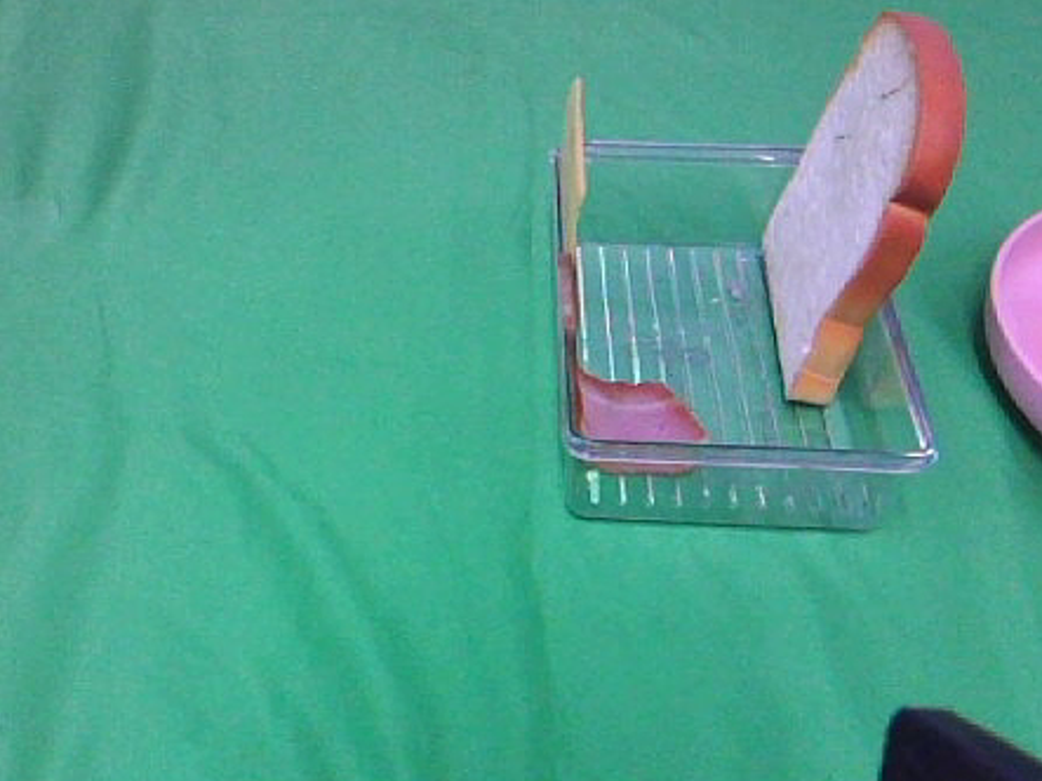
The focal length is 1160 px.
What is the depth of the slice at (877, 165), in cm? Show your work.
Physical size ≈ 13.8 cm
Opposite edges: (781, 359), (944, 33)
Size in pixels = sqrt((944 - 781)^2 + (359 - 33)^2) = 364 px
Depth = focal length * physical size / size in pixels = 1160 * 13.8 / 364 = 44.0 cm
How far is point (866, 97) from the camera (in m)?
0.461
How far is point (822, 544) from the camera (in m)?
0.453
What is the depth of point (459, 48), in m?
0.685
